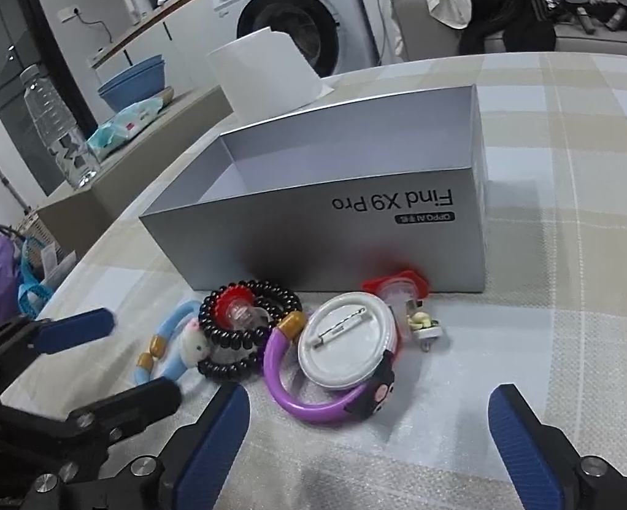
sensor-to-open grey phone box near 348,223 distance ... 0.159 m
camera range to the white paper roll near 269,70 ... 0.454 m
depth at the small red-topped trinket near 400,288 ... 0.159 m
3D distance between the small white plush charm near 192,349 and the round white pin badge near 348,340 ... 0.079 m
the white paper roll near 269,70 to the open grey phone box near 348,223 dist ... 0.382 m
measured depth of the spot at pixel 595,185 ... 0.179 m
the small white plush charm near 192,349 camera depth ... 0.173 m
